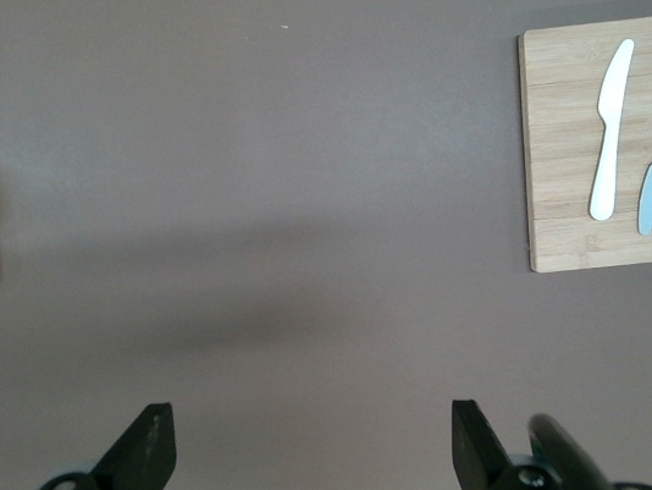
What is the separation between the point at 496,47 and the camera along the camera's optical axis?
452 mm

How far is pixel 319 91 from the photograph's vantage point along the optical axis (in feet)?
1.528

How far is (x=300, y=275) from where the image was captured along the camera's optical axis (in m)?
0.493

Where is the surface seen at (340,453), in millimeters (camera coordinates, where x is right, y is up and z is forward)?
(16, -228, 519)

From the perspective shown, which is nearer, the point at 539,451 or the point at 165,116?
the point at 539,451

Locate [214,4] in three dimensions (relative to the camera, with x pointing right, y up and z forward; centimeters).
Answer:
(-10.9, 23.5, 45.9)

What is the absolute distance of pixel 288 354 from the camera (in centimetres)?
50.5

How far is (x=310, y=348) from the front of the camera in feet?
1.652

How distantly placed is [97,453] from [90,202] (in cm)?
27.8

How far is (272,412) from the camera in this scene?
0.516 meters

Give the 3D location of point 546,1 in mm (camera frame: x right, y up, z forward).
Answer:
(214, 236, 443)

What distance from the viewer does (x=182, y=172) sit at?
1.586 feet

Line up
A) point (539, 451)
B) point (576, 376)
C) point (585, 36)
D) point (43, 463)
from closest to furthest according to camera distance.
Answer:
point (539, 451)
point (585, 36)
point (576, 376)
point (43, 463)

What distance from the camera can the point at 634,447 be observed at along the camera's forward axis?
504 millimetres

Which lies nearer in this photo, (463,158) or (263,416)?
(463,158)

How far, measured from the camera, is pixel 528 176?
1.508 feet

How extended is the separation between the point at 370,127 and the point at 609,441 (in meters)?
0.427

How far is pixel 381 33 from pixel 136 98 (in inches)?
9.92

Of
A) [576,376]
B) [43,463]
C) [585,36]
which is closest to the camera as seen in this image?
[585,36]

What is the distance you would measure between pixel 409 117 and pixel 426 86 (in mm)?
35

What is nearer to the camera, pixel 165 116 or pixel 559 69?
pixel 559 69

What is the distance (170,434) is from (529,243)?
1.380ft

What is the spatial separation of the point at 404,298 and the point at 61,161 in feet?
1.243
